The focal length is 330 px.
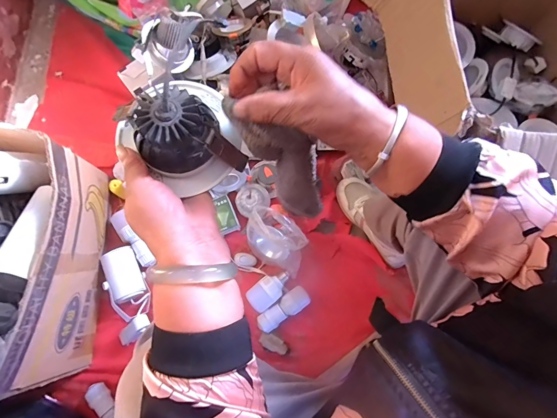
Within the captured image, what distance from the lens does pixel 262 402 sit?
29.4 cm

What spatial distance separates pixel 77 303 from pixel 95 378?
0.216 metres

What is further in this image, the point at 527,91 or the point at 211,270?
the point at 527,91

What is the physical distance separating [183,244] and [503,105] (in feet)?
2.919

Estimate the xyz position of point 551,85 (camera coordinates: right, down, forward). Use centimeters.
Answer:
(65.7, -29.7, 82.1)

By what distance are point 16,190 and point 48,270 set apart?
6.70 inches

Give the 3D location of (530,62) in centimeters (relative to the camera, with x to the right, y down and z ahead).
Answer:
(63.4, -36.9, 85.4)

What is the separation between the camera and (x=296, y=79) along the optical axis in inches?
10.09

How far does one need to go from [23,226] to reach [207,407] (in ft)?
1.686

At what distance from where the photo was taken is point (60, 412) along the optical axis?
678 mm

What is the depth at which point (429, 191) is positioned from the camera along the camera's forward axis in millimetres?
299

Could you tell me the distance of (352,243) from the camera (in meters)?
0.811

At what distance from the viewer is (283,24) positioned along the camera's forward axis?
75.6 centimetres

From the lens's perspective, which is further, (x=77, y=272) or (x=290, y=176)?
(x=77, y=272)

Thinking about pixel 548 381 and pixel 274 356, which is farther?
pixel 274 356

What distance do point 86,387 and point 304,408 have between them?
0.609 m

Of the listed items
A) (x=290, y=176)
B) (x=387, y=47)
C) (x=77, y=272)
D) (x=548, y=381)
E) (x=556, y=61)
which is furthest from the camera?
(x=556, y=61)

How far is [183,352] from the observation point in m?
0.252

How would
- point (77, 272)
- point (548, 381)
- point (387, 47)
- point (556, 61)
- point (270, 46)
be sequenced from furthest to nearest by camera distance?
point (556, 61) → point (387, 47) → point (77, 272) → point (270, 46) → point (548, 381)

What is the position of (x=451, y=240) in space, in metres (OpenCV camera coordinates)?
(0.159, 0.030, 0.311)

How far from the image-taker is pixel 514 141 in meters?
0.502

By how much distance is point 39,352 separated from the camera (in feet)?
1.838

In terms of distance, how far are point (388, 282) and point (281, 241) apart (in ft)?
0.972
